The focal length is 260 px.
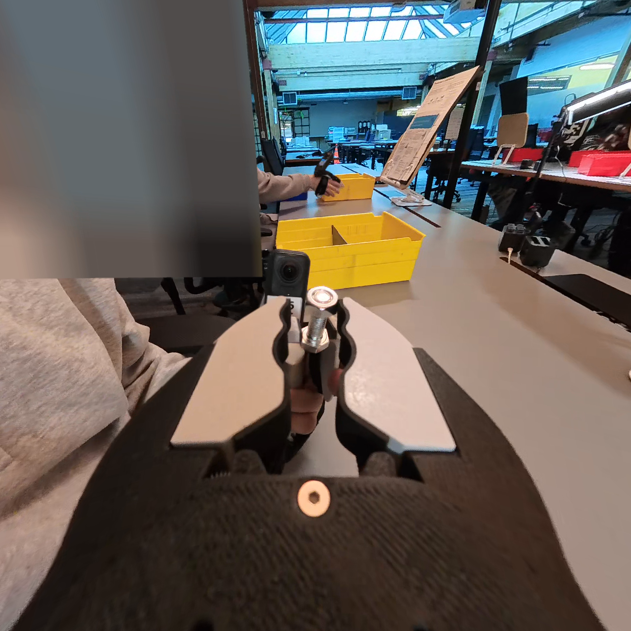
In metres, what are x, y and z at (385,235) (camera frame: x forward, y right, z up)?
(0.693, 0.183, 0.210)

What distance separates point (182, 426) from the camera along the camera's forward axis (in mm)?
67

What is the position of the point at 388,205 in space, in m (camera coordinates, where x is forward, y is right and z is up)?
(1.258, 0.346, 0.521)

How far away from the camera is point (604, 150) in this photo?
6.715ft

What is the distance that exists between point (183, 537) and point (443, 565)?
43 mm

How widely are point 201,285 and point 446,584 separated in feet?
4.329

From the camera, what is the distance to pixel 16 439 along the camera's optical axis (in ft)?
0.587

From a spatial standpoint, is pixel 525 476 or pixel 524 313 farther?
pixel 524 313

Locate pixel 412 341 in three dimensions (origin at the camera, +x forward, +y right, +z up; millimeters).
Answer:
(420, 154, -41)

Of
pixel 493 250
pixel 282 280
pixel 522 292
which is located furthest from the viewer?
pixel 493 250

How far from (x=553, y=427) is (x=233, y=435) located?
0.373 metres

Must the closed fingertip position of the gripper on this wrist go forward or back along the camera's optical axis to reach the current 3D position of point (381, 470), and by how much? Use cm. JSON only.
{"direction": "back", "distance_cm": 8.7}

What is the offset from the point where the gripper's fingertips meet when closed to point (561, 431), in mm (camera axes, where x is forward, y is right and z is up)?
(141, 266, -133)

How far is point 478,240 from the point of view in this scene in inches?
31.29

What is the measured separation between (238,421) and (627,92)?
2.523m

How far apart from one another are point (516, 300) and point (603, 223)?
7.460 feet

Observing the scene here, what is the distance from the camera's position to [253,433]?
0.218 ft

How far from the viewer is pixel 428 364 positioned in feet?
0.290

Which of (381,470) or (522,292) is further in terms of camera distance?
(522,292)

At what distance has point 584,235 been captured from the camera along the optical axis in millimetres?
2588

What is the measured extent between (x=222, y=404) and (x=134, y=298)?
95.43 inches

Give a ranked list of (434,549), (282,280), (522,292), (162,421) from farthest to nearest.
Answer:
(522,292), (282,280), (162,421), (434,549)

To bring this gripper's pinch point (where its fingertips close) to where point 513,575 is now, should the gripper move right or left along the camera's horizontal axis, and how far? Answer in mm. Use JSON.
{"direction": "right", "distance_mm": 32}

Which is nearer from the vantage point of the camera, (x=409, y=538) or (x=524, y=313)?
(x=409, y=538)

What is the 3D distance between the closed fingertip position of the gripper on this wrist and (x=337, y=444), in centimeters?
20.4

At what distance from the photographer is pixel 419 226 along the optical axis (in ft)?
3.145

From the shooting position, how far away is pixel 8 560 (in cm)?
14.5
